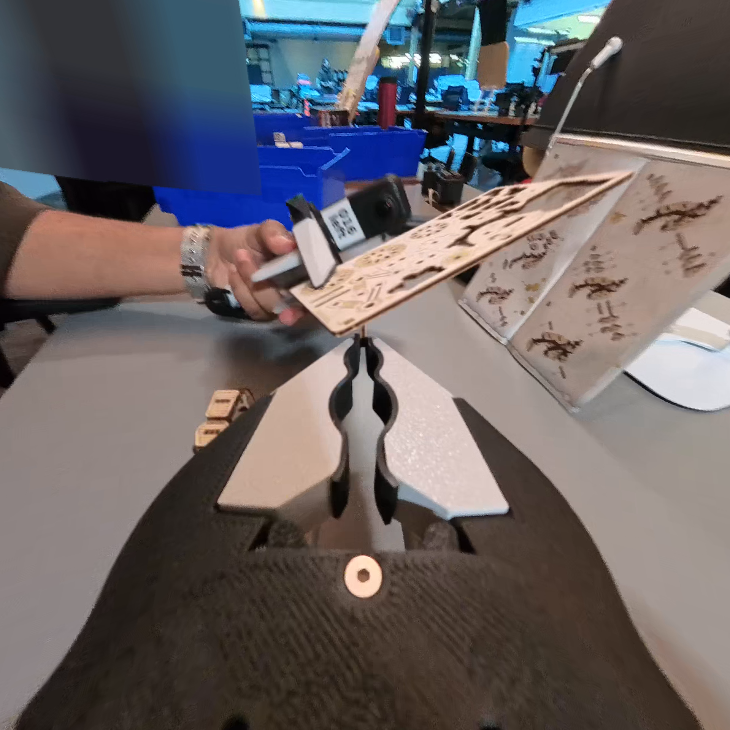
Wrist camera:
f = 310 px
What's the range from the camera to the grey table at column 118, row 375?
About 268 millimeters.
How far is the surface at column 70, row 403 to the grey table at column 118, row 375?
About 38 millimeters.
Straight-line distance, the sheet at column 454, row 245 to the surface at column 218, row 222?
About 514 millimeters.
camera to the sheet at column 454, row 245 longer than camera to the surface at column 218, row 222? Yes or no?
No.
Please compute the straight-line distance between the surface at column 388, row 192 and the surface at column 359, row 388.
About 179 millimeters.
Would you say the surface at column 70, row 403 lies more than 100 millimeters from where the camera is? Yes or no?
Yes.
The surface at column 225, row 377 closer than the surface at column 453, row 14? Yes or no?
Yes.
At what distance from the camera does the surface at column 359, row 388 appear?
About 259 millimeters.
